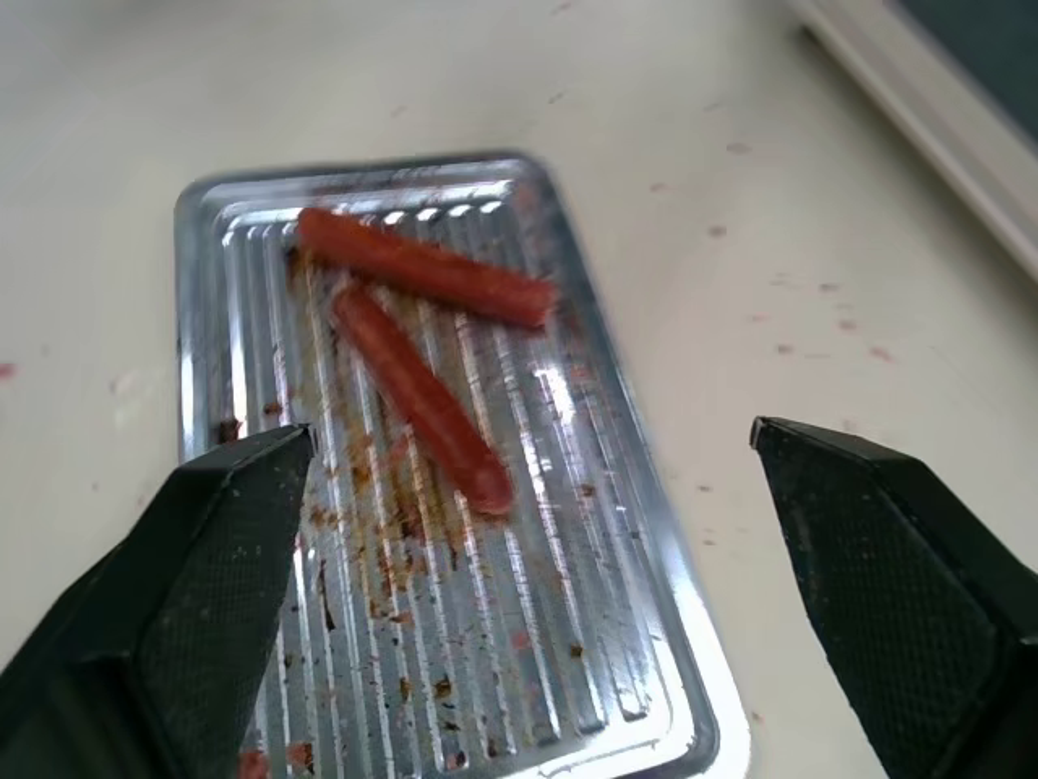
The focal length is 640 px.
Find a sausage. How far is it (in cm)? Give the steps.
Pixel: (430, 271)
Edges: (299, 228), (550, 310)
Span in pixels = √((550 - 299)² + (310 - 228)²) = 264 px
Actual span ≈ 9.0 cm
Depth = focal length × actual span / span in pixels = 640 × 9.0 / 264 = 21.8 cm
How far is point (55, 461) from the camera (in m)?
0.185
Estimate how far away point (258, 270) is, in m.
0.219
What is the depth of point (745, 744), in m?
0.167
